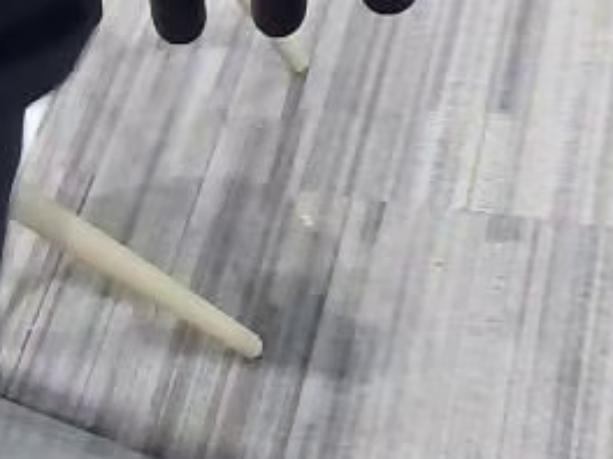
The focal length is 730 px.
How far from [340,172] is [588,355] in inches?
10.70

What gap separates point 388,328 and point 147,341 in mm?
251

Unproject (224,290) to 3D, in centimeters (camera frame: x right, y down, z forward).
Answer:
(-8.5, 6.3, 76.1)

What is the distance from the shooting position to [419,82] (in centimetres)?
77.8

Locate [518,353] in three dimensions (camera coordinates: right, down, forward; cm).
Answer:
(16.5, 9.6, 64.5)

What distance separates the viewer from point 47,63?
0.06 meters

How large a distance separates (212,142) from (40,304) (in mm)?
273

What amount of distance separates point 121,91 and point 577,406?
1.920 feet

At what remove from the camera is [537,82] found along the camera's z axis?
73.6 centimetres

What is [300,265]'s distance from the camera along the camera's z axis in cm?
74.4

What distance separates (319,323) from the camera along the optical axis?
71.5cm

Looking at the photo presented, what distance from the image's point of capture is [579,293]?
650 mm

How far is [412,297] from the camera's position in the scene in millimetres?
693

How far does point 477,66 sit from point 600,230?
7.98 inches

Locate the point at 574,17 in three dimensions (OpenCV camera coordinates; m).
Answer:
(0.254, -0.207, 0.749)

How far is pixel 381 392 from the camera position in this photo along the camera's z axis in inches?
26.33

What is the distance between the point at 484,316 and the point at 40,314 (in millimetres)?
472

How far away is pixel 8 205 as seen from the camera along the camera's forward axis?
0.07 metres
